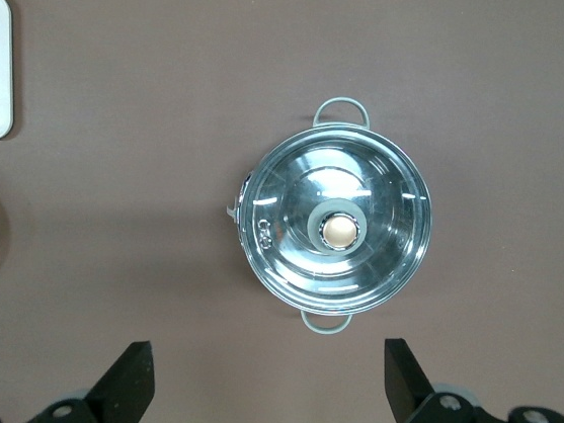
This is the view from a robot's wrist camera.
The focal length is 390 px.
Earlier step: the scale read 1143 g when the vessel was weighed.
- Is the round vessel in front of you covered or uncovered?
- Covered with a lid.
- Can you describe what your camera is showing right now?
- You are looking down at a round cooking vessel with a shiny, see-through lid and two loop handles, sitting on a plain brownish-grey surface. Two dark gripper fingers show at the bottom of the view. Part of a white object is visible at the upper left edge.
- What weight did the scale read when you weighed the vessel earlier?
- The scale read 1143 g.
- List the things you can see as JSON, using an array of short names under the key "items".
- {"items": ["lidded pot", "white object at the left edge", "two dark gripper fingers", "brownish-grey surface"]}
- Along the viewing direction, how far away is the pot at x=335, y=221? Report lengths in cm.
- 43.8 centimeters.
